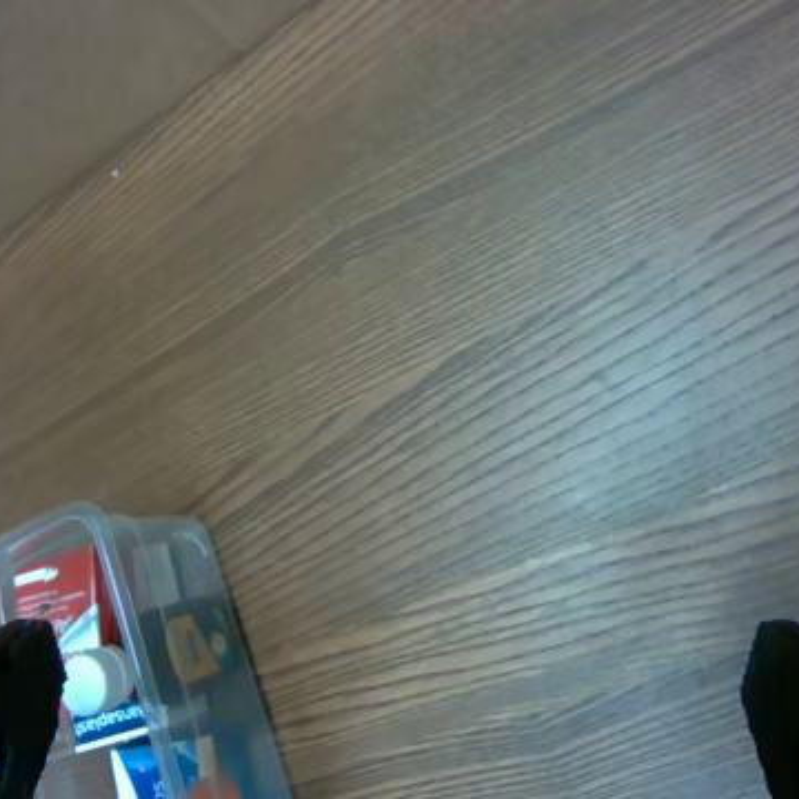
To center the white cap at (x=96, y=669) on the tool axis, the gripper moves 17cm to the left and 23cm down.
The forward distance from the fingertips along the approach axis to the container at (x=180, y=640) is 24cm.
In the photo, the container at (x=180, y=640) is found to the left of the gripper.
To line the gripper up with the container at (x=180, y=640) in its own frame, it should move 12cm to the left and 22cm down.
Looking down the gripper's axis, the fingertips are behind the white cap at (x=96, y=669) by 22cm.
